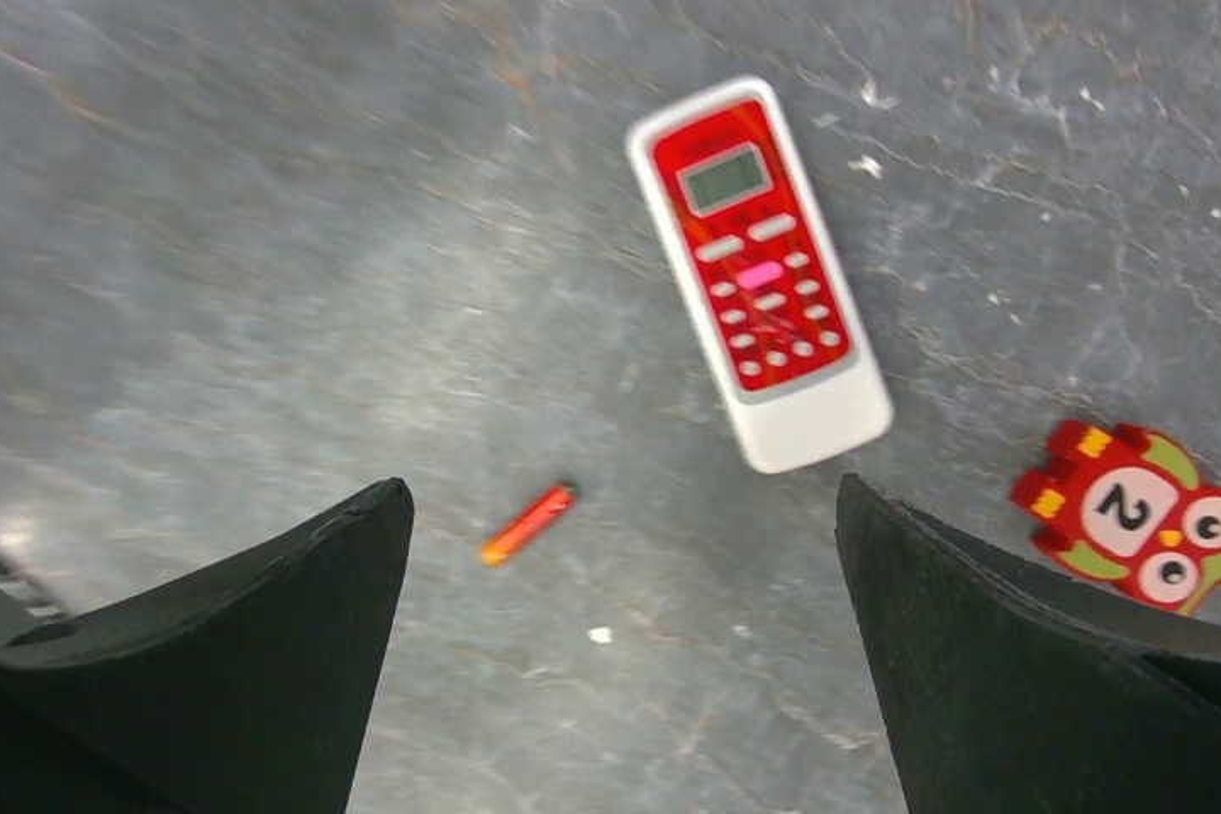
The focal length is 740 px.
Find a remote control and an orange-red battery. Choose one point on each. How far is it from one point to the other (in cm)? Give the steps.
Remote control: pixel (713, 153), depth ≈ 25.1 cm
Orange-red battery: pixel (512, 538), depth ≈ 28.3 cm
Difference across the image ≈ 15.6 cm
Depth difference = 28.3 - 25.1 = 3.2 cm
Straight-line distance = √(difference across the image² + depth difference²) = √(15.6² + 3.2²) = 15.9 cm
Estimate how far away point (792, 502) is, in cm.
27.7
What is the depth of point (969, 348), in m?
0.26
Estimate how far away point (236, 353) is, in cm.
29.7
